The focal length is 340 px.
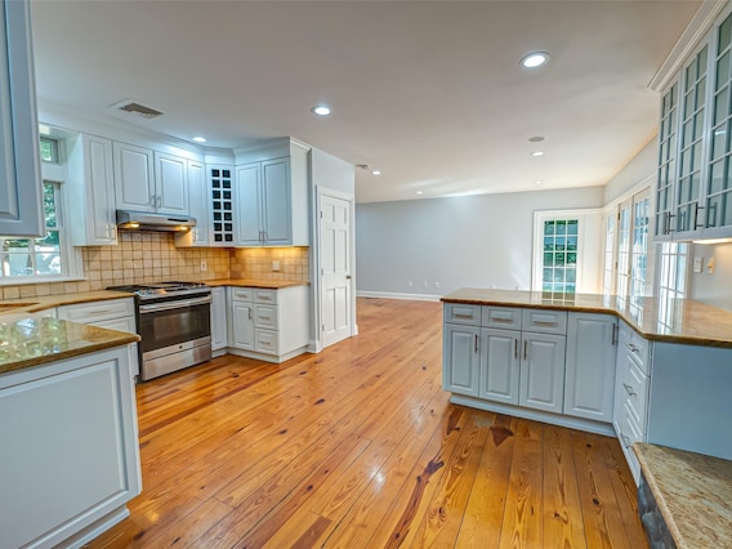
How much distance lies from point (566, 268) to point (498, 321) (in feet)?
16.7

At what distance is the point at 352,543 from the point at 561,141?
407 centimetres

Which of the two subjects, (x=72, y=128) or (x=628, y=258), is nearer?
(x=72, y=128)

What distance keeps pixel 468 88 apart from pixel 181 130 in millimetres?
2797

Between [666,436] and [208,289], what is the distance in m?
3.89

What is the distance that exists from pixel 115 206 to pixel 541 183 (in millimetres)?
6290

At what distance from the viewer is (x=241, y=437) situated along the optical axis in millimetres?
2314

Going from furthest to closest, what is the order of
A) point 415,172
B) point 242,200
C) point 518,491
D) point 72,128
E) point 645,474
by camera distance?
point 415,172 > point 242,200 > point 72,128 > point 518,491 > point 645,474

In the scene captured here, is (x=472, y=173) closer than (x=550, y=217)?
Yes

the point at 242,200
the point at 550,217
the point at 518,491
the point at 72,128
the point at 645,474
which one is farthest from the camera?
the point at 550,217

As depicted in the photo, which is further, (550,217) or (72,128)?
(550,217)

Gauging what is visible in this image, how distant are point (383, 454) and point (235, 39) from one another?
261 centimetres

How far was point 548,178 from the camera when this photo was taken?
18.3 ft

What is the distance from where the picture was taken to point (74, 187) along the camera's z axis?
3180mm

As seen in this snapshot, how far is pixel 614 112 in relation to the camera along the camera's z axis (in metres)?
2.89

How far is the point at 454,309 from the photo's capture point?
2651 millimetres

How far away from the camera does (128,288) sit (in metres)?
3.41

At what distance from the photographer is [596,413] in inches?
88.2

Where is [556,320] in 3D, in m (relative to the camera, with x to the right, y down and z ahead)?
(1.33, 0.32, 2.32)

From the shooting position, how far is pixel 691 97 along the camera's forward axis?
6.17 ft

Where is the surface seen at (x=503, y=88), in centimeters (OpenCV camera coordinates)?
(103, -138, 249)

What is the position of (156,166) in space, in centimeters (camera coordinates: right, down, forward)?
(-219, -113, 360)

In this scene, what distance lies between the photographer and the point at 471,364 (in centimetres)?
262
